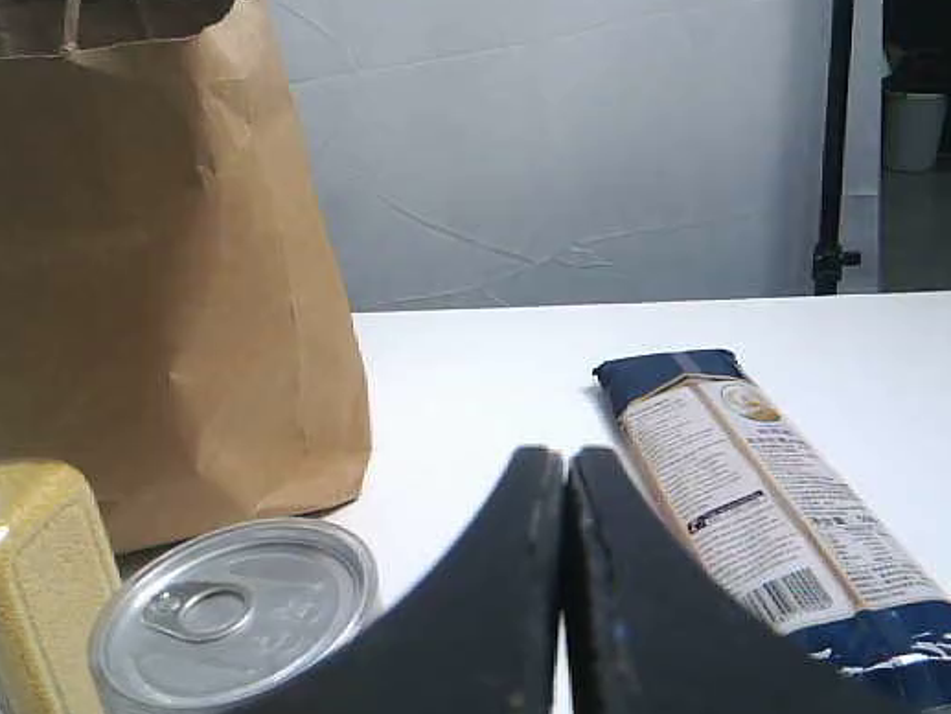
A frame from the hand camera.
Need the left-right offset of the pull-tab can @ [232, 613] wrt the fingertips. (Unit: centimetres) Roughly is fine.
9 cm to the left, more or less.
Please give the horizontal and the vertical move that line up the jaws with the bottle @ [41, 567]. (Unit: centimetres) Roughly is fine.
Translate 16 cm to the left and 10 cm down.
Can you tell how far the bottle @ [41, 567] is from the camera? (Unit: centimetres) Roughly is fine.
Maybe 29 cm.
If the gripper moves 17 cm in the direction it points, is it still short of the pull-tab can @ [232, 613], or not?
No.
